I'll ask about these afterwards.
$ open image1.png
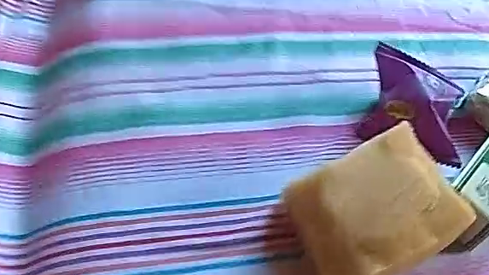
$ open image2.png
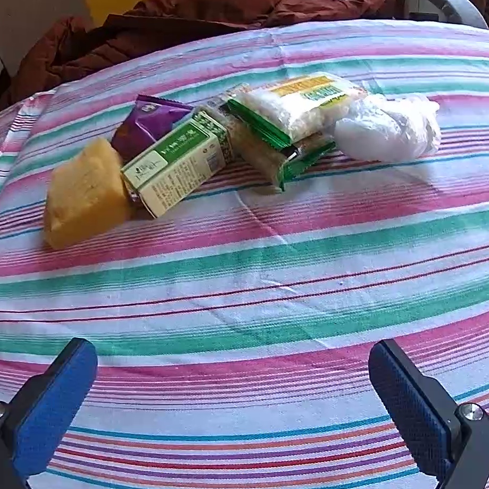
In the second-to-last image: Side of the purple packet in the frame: right.
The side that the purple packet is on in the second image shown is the left.
